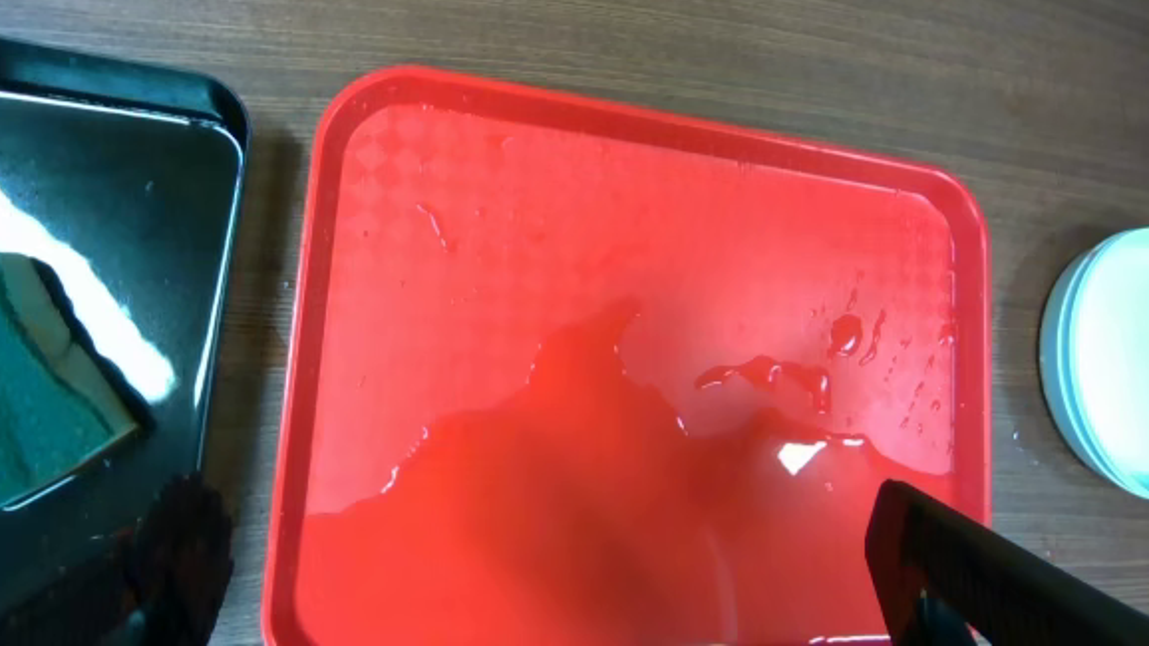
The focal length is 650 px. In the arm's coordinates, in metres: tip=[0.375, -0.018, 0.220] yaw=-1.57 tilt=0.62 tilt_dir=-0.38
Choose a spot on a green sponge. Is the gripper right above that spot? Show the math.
Green sponge: at (18, 410)
Going straight down, the gripper lands at: (425, 411)
Gap right in the image ≈ -0.157 m
Gap up in the image ≈ 0.003 m
Image right, in the arm's axes = (cos(yaw), sin(yaw)) = (cos(-1.57), sin(-1.57)) = (0.001, -1.000)
Image up, in the arm's axes = (-sin(yaw), cos(yaw)) = (1.000, 0.001)
Move = gap right · image right + gap up · image up = -0.157 · (0.001, -1.000) + 0.003 · (1.000, 0.001) = (0.003, 0.157) m
Target = tip + move = (0.375, -0.018) + (0.003, 0.157) = (0.378, 0.139) m
Distance to move = √(0.003² + 0.157²) = 0.157 m
Lined up (within 0.02 m)? 0.157 ≥ 0.02, so no
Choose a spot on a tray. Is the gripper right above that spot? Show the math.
Tray: at (641, 311)
Going straight down, the gripper lands at: (425, 411)
Gap right in the image ≈ 0.114 m
Gap up in the image ≈ 0.052 m
Image right, in the arm's axes = (cos(yaw), sin(yaw)) = (cos(-1.57), sin(-1.57)) = (0.001, -1.000)
Image up, in the arm's axes = (-sin(yaw), cos(yaw)) = (1.000, 0.001)
Move = gap right · image right + gap up · image up = 0.114 · (0.001, -1.000) + 0.052 · (1.000, 0.001) = (0.052, -0.114) m
Target = tip + move = (0.375, -0.018) + (0.052, -0.114) = (0.427, -0.132) m
Distance to move = √(0.052² + (-0.114)²) = 0.125 m
Lined up (within 0.02 m)? 0.125 ≥ 0.02, so no
